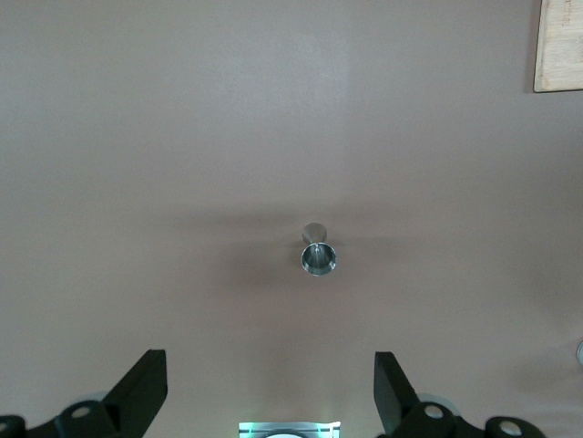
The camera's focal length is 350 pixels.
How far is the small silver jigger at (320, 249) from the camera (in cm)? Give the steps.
Actual size ≈ 4.2 cm
Endpoints: (304, 249), (333, 249)
Size in the image = 333 − 304 = 29 px
Depth = focal length × actual size / size in the image = 350 × 4.2 / 29 = 50.7 cm
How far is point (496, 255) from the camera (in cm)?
60.1
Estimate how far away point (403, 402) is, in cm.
11.4
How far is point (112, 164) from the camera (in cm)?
55.2
